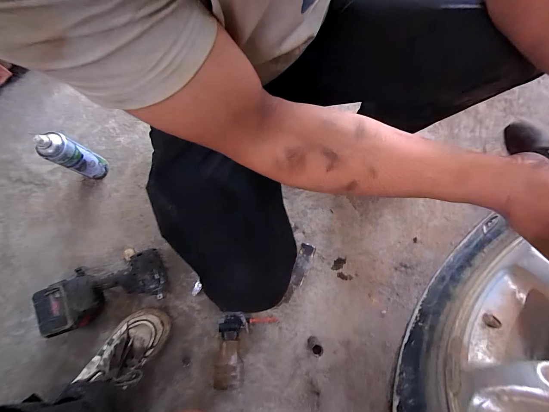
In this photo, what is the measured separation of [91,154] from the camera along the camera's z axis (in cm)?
67.1

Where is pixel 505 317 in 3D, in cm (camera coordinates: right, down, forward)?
(34.8, 16.8, 37.9)

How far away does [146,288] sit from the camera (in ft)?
2.046

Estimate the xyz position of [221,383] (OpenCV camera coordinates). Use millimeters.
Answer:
(-120, 403, 573)

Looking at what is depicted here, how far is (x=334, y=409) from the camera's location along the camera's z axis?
63.2 cm

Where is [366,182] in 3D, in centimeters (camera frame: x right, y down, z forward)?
(8.9, -2.3, 24.3)

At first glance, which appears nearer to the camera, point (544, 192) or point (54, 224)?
point (544, 192)

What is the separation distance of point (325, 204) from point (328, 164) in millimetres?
474

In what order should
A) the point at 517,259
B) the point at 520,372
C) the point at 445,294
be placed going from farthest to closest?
the point at 445,294
the point at 517,259
the point at 520,372

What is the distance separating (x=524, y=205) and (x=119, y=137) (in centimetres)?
87.6

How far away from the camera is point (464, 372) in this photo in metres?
0.345

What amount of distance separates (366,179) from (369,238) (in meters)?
0.496

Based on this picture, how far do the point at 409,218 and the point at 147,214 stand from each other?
73.2cm

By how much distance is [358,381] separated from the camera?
0.638 metres

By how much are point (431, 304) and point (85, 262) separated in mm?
844

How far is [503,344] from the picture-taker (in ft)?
1.192

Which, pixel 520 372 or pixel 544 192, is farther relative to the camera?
pixel 520 372

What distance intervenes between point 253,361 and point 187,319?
0.202 metres

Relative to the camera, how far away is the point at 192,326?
2.157 ft

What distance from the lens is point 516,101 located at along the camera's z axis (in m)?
0.754

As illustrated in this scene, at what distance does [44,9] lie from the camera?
0.379 ft

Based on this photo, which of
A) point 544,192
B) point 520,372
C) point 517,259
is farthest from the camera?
point 517,259
